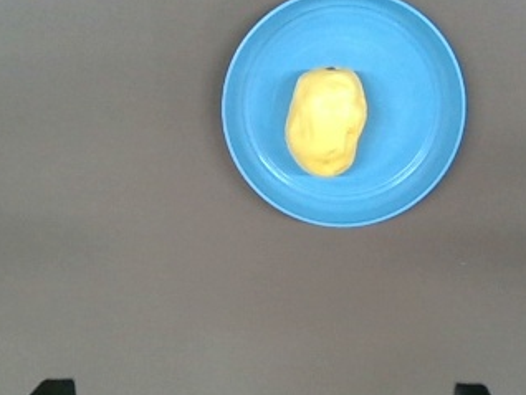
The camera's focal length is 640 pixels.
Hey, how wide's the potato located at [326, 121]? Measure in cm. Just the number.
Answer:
6.1
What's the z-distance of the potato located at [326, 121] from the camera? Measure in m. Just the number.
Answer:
0.505
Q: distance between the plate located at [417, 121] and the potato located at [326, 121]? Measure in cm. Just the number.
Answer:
8.7
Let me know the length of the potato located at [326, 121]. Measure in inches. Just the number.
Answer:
3.5
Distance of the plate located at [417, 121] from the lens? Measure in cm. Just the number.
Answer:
54.3
